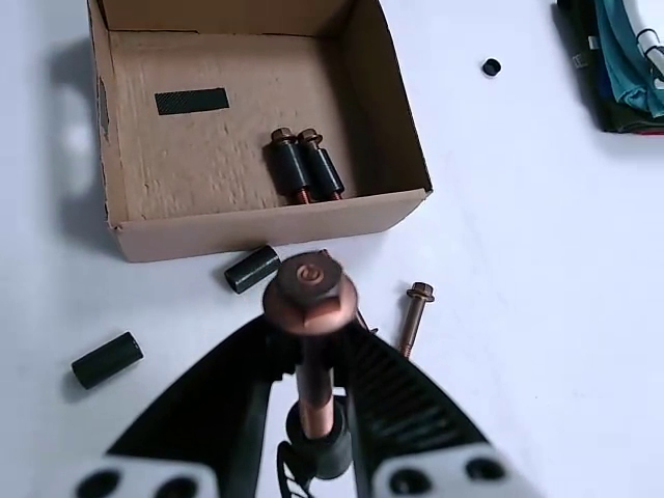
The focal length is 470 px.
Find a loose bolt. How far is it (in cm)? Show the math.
Pixel: (414, 316)
Edges: (413, 345), (421, 283)
Size in the image = √((421 − 413)² + (345 − 283)²) = 63 px
Physical size ≈ 4.4 cm
Depth = focal length × physical size ÷ size in the image = 470 × 4.4 ÷ 63 = 32.8 cm
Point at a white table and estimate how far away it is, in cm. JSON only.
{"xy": [540, 312], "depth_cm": 36.5}
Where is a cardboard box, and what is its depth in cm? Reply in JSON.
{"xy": [260, 222], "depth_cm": 27.0}
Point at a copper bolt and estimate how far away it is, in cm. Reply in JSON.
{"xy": [308, 285], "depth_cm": 11.1}
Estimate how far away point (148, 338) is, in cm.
28.4
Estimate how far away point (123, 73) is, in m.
0.334
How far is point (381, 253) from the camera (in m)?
0.345
